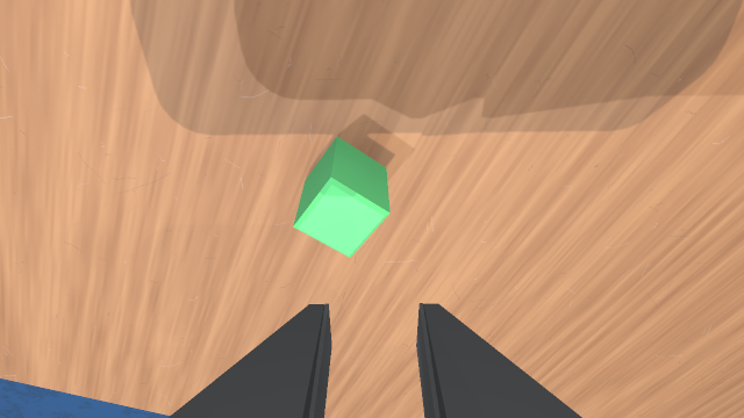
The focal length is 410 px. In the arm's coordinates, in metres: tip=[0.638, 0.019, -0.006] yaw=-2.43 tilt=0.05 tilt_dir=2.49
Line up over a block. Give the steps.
Block: pixel (343, 199)
Where the gripper would land: (370, 153)
Offset right in the picture ≈ -0.009 m
Offset up in the picture ≈ 0.001 m
Picture right, in the arm's axes = (cos(yaw), sin(yaw)) = (cos(-2.43), sin(-2.43)) = (-0.757, -0.653)
Picture up, in the arm's axes = (-sin(yaw), cos(yaw)) = (0.653, -0.757)
Move = offset right × picture right + offset up × picture up = -0.009 × (-0.757, -0.653) + 0.001 × (0.653, -0.757) = (0.007, 0.005) m
New position = tip + move = (0.638, 0.019) + (0.007, 0.005) = (0.645, 0.024) m
Distance to move = √(0.007² + 0.005²) = 0.009 m
Lined up already (within 0.02 m)? 0.009 < 0.02, so yes
